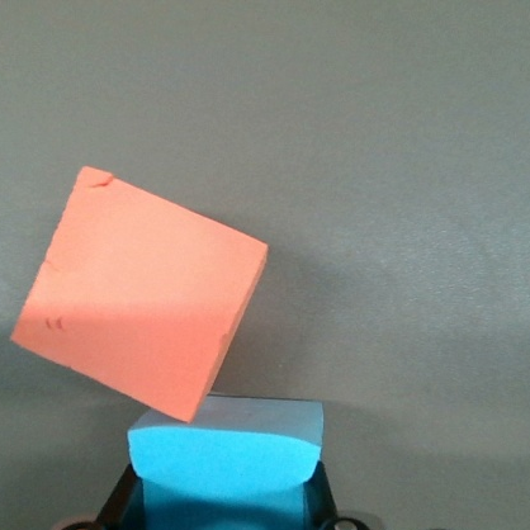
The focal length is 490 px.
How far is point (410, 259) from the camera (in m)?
0.206
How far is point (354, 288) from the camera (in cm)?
20.7
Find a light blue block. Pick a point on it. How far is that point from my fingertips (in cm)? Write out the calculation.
Where the fingertips would meet: at (225, 484), depth ≈ 16.4 cm
Light blue block: at (227, 477), depth ≈ 14.1 cm
Ahead = object depth − fingertip depth = 14.1 − 16.4 = -2.3 cm
Right of the fingertips ≈ 0.2 cm
Down from the fingertips ≈ -1.0 cm
Total distance = √(ahead² + right² + down²) = √((-2.3)² + 0.2² + (-1.0)²) = 2.5 cm
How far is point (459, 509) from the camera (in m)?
0.205
